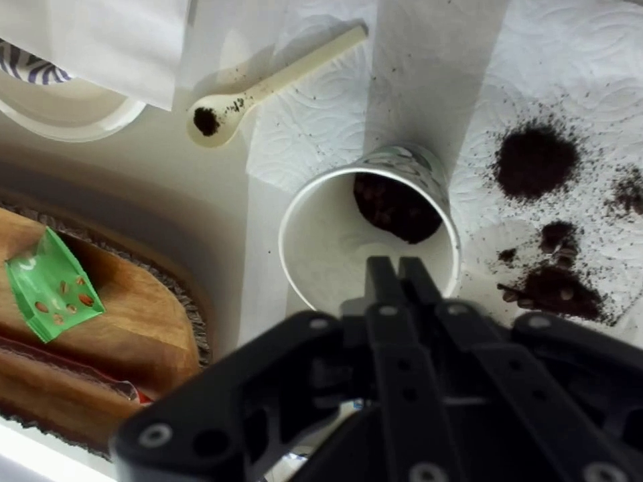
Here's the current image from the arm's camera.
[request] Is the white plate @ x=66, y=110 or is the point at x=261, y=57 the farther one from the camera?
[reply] white plate @ x=66, y=110
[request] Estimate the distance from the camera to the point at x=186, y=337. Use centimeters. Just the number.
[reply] 43.7
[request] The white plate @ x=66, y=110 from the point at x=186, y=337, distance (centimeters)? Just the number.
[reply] 21.4
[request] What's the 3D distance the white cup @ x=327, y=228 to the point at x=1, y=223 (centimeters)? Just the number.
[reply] 34.0
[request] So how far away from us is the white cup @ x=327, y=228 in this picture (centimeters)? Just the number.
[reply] 29.9
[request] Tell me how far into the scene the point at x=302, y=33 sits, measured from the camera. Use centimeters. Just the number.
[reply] 31.5
